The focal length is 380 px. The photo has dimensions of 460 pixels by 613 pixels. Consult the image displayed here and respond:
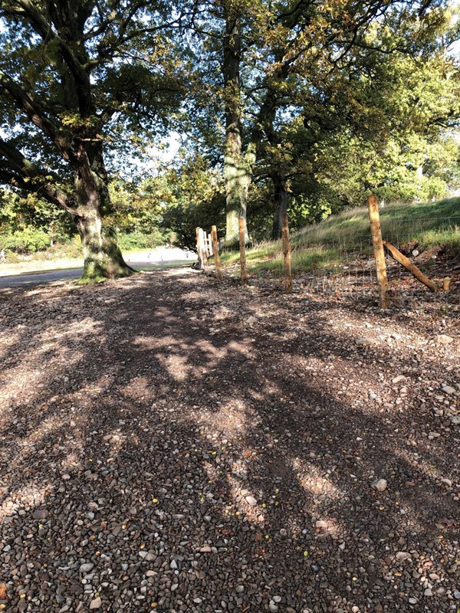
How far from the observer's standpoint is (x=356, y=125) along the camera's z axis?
46.2 ft

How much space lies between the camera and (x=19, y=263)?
119 feet

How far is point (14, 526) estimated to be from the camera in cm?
258

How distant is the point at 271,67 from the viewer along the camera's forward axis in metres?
11.6

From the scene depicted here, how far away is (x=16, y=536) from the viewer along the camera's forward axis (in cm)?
250

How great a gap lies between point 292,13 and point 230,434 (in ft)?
50.3

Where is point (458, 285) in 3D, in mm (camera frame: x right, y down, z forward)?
(3784, -349, 6305)

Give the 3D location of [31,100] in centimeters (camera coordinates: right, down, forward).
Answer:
(-534, -554, 1027)

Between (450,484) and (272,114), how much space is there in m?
19.7

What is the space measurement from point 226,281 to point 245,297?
2379mm

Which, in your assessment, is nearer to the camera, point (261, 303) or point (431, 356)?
point (431, 356)

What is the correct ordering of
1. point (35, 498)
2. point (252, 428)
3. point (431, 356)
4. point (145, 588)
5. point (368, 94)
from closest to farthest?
1. point (145, 588)
2. point (35, 498)
3. point (252, 428)
4. point (431, 356)
5. point (368, 94)

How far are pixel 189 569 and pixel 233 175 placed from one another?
16505 millimetres

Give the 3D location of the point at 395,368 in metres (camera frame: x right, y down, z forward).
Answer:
(1.88, 0.70, 4.31)

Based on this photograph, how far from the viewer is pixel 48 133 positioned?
427 inches

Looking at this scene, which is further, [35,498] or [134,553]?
[35,498]

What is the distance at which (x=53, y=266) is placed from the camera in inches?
1291

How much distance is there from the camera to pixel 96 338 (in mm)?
6184

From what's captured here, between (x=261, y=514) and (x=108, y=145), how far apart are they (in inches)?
555

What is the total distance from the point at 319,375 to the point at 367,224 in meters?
8.39

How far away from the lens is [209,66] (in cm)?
1805

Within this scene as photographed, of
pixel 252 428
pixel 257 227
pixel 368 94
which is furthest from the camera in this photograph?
pixel 257 227

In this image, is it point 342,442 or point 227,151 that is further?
point 227,151
